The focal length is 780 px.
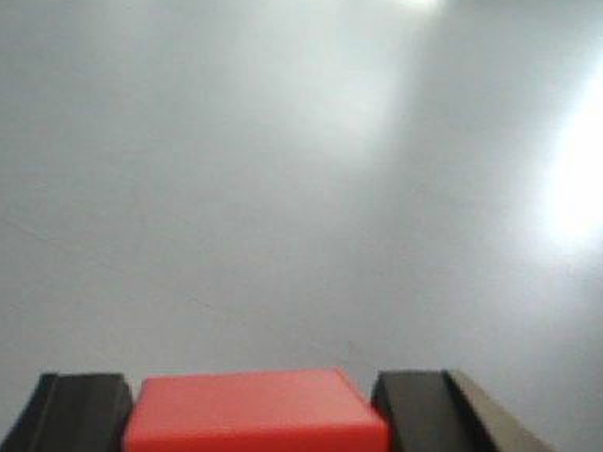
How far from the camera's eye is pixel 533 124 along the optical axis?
231.9 cm

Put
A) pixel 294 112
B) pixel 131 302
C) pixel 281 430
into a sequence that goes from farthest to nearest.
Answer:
pixel 294 112 > pixel 131 302 > pixel 281 430

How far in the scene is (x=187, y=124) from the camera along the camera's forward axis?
192.4 cm

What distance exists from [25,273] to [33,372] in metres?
0.235

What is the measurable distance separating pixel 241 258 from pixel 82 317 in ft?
1.184

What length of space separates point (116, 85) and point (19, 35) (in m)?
0.337

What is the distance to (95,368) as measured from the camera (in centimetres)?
130.3

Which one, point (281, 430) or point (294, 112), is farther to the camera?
point (294, 112)

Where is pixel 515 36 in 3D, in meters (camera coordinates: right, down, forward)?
(0.752, -0.669, 2.794)

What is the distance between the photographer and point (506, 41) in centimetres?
275.1

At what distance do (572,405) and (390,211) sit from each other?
1.918ft

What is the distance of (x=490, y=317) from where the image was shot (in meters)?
1.631

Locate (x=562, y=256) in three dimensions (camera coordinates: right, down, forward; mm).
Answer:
(603, 71, 1852)

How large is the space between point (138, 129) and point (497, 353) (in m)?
0.966

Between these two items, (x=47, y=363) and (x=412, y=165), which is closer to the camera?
(x=47, y=363)

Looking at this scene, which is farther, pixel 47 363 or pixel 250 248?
pixel 250 248

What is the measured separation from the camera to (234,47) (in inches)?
90.23

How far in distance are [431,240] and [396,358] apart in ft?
1.286

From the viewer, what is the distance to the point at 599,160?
2.240 metres

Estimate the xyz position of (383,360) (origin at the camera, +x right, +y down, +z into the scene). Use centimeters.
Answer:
(15.3, 25.2, 147.0)

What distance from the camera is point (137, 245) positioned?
1553 mm

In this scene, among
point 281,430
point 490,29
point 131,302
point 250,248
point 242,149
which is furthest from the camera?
point 490,29

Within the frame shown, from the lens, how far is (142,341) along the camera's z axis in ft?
4.501
